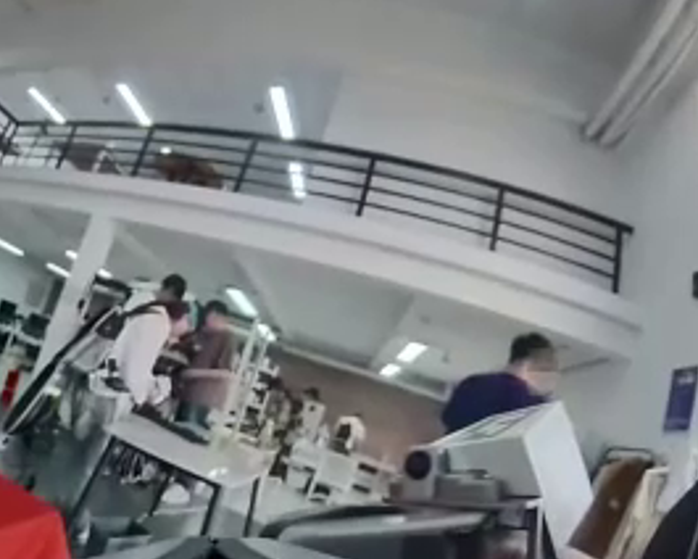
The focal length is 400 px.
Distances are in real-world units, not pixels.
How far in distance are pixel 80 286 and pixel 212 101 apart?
8.528 feet

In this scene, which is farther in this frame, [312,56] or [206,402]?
[312,56]

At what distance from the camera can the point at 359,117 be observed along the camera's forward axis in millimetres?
4298

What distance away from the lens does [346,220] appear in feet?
12.253

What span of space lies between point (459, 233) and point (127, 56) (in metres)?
4.307

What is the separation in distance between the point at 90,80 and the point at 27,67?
108.6cm

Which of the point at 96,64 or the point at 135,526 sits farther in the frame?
the point at 96,64

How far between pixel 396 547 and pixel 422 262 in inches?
143.60

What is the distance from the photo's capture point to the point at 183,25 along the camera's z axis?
4.253 m

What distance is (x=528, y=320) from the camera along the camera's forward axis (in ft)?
12.217

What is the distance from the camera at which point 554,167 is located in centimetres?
432.4

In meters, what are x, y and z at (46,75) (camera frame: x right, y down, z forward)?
(-3.779, -3.000, 4.140)

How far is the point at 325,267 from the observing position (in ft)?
12.169

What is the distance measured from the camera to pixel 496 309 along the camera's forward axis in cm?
371.2

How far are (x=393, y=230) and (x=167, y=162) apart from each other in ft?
8.504

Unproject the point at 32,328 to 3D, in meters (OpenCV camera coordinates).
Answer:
(-4.038, 0.535, 4.046)

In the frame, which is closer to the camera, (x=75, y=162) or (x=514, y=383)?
(x=514, y=383)

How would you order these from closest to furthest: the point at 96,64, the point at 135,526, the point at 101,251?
the point at 135,526 < the point at 101,251 < the point at 96,64

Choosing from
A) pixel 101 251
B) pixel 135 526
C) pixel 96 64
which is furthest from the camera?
pixel 96 64

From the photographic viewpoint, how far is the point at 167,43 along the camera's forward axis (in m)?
4.228

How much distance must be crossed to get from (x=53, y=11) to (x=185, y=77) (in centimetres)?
243.4

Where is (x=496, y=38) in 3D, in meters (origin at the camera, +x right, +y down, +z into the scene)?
(1.763, -2.658, 4.401)

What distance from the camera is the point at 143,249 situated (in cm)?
416.2
